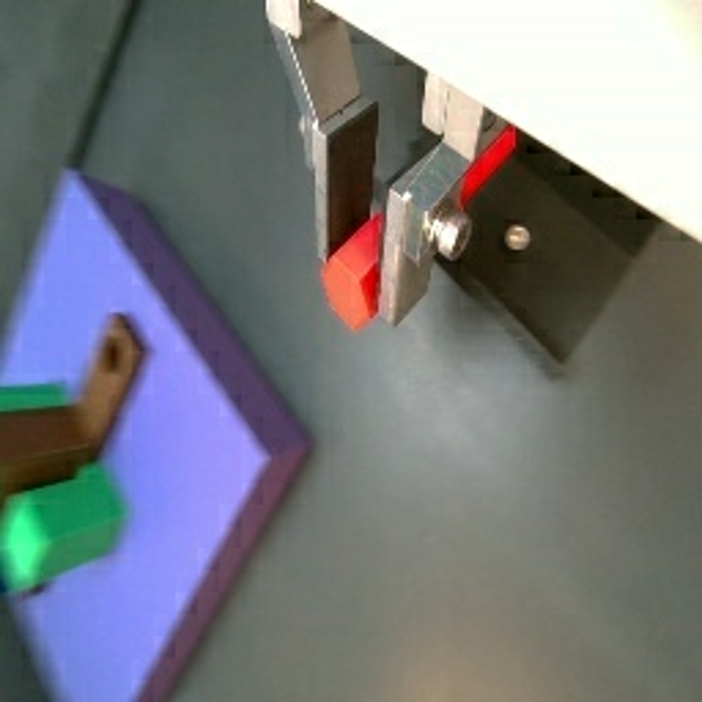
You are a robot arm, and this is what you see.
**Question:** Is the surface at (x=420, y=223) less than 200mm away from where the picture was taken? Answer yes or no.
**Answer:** Yes

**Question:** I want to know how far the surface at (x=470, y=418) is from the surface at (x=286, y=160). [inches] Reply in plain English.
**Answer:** The estimated distance from the surface at (x=286, y=160) to the surface at (x=470, y=418) is 7.0in.

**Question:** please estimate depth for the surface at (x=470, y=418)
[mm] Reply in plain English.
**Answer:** The camera is separated from the surface at (x=470, y=418) by 244mm.

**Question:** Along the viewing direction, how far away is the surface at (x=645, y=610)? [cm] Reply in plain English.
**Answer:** The surface at (x=645, y=610) is at a depth of 20.7cm.

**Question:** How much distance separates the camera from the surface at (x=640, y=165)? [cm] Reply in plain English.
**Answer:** The distance between the lens and the surface at (x=640, y=165) is 6.0cm.

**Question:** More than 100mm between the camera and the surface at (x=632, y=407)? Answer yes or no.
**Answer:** Yes

